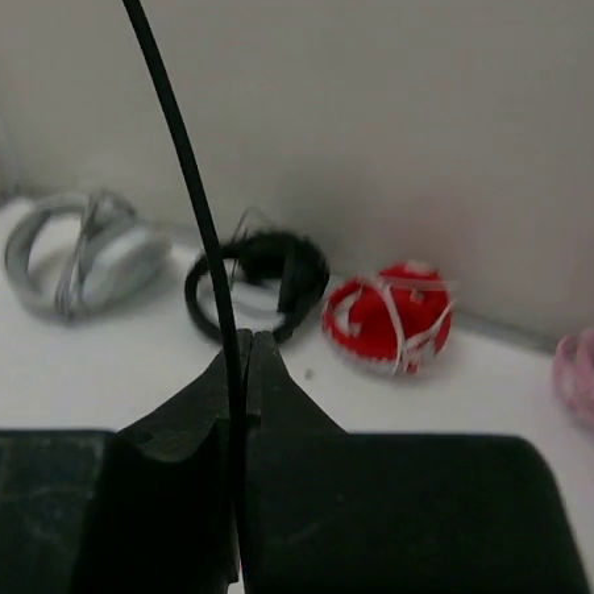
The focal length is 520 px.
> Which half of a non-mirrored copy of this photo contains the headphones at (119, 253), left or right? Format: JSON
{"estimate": "left"}
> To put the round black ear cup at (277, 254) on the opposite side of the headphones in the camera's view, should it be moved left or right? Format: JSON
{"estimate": "left"}
